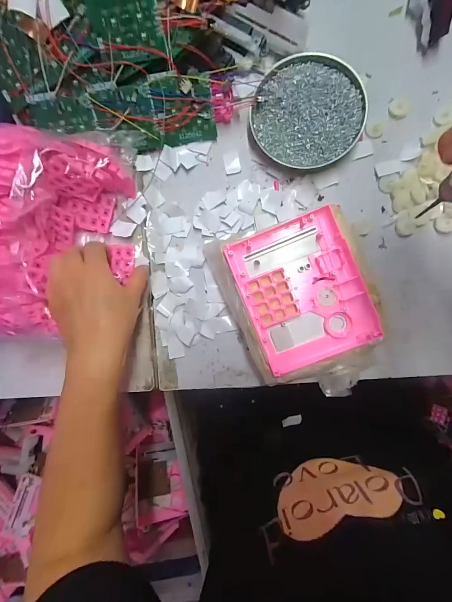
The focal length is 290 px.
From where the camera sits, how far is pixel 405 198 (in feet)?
1.15

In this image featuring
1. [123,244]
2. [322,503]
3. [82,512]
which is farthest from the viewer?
[123,244]

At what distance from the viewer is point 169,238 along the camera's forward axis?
0.39 metres

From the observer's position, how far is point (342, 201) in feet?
1.20

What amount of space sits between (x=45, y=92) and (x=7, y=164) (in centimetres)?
10.7

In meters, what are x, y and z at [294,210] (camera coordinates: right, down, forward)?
(0.088, -0.116, 0.365)

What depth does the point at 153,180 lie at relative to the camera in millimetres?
386

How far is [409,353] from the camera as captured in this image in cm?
35.7

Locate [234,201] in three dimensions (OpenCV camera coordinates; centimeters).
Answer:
(1.2, -13.0, 37.3)

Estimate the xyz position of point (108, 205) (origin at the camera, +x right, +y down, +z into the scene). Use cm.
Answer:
(-15.1, -12.2, 36.6)

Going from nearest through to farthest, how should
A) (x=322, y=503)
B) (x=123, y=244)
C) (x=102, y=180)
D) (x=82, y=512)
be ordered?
(x=322, y=503)
(x=82, y=512)
(x=102, y=180)
(x=123, y=244)

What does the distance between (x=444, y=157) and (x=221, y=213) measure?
23.8 centimetres

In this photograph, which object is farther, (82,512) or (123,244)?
(123,244)

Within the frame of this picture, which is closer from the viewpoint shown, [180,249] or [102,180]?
[102,180]

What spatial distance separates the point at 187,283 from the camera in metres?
0.38

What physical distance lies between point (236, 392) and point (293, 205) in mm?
279

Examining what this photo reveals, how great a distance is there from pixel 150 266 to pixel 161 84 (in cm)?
21.7

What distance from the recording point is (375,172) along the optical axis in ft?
1.18

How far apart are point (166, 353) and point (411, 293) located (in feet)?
1.07

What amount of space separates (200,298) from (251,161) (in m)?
0.19

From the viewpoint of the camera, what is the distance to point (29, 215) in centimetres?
33.3

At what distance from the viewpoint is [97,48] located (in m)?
0.32
